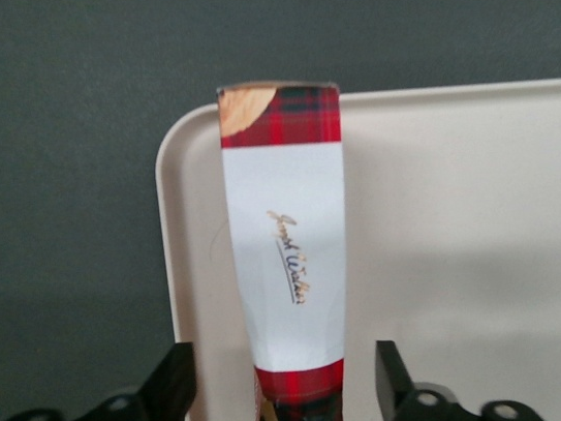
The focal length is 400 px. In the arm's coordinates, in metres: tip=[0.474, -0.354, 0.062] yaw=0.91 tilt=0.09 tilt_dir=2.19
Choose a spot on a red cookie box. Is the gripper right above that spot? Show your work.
Red cookie box: pixel (286, 269)
Spot straight below the gripper: (281, 350)
Error right in the picture ≈ 0.004 m
Error up in the picture ≈ 0.041 m
Picture right, in the arm's axes = (cos(yaw), sin(yaw)) = (cos(0.91), sin(0.91)) = (0.614, 0.790)
Picture up, in the arm's axes = (-sin(yaw), cos(yaw)) = (-0.790, 0.614)
Move = error right · picture right + error up · picture up = 0.004 · (0.614, 0.790) + 0.041 · (-0.790, 0.614) = (-0.030, 0.028) m
Target = tip + move = (0.474, -0.354) + (-0.030, 0.028) = (0.444, -0.326) m
Distance to move = √((-0.030)² + 0.028²) = 0.041 m
Lined up (within 0.02 m)? 0.041 ≥ 0.02, so no
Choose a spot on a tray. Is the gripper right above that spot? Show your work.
Tray: pixel (493, 277)
Spot straight below the gripper: (281, 350)
Error right in the picture ≈ 0.114 m
Error up in the picture ≈ 0.016 m
Picture right, in the arm's axes = (cos(yaw), sin(yaw)) = (cos(0.91), sin(0.91)) = (0.614, 0.790)
Picture up, in the arm's axes = (-sin(yaw), cos(yaw)) = (-0.790, 0.614)
Move = error right · picture right + error up · picture up = 0.114 · (0.614, 0.790) + 0.016 · (-0.790, 0.614) = (0.057, 0.100) m
Target = tip + move = (0.474, -0.354) + (0.057, 0.100) = (0.531, -0.254) m
Distance to move = √(0.057² + 0.100²) = 0.115 m
Lined up (within 0.02 m)? 0.115 ≥ 0.02, so no
